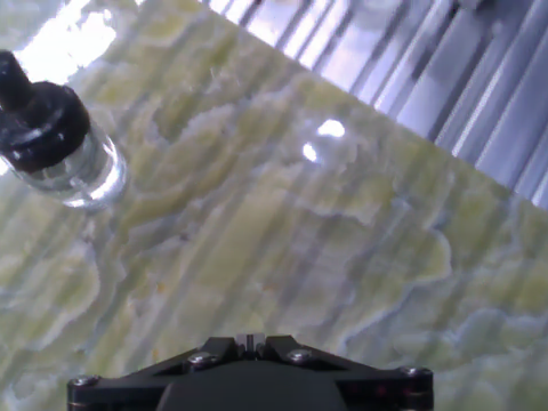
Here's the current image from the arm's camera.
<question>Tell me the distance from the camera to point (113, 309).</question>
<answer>About 0.434 m.</answer>
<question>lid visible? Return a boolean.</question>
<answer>True</answer>
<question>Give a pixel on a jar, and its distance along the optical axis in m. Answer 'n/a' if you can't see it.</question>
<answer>(82, 171), 0.340 m</answer>
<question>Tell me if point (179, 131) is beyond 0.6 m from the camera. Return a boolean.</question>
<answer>False</answer>
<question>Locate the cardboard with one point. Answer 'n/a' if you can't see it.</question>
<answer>n/a</answer>
